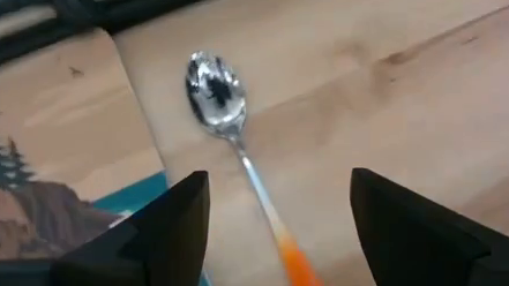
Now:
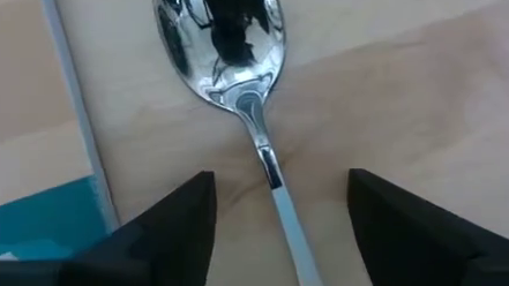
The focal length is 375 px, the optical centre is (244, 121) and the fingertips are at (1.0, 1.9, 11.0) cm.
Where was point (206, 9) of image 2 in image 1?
[209, 90]
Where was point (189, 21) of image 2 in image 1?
[202, 96]
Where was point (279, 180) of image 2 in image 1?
[251, 169]
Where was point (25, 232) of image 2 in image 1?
[134, 199]
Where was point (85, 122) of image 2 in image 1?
[156, 150]
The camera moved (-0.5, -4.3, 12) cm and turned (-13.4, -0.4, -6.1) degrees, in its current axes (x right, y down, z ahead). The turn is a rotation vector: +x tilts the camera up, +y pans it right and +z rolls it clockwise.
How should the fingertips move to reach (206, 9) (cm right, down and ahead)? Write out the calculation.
Match in image 1: (209, 90)
Lens distortion: small, but the parallax is too slight for a reliable depth
Depth by eye ~ 9.8 cm
Right of the camera = (x - centre x) * depth / focal length = (206 - 244) * 9.8 / 375 = -1.0 cm
Down from the camera = (y - centre y) * depth / focal length = (9 - 121) * 9.8 / 375 = -2.9 cm
Offset = (right, down, depth) - fingertips = (-1.0, -2.9, 9.8) - (1.0, 1.9, 11.0) = (-2.0, -4.8, -1.2) cm
Would closing now pinch that exact spot? no
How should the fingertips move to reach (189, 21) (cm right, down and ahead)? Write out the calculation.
Match in image 1: (202, 96)
Lens distortion: small, but the parallax is too slight for a reliable depth
Depth by eye ~ 9.8 cm
Right of the camera = (x - centre x) * depth / focal length = (189 - 244) * 9.8 / 375 = -1.4 cm
Down from the camera = (y - centre y) * depth / focal length = (21 - 121) * 9.8 / 375 = -2.6 cm
Offset = (right, down, depth) - fingertips = (-1.4, -2.6, 9.8) - (1.0, 1.9, 11.0) = (-2.4, -4.5, -1.2) cm
Would closing now pinch that exact spot? no
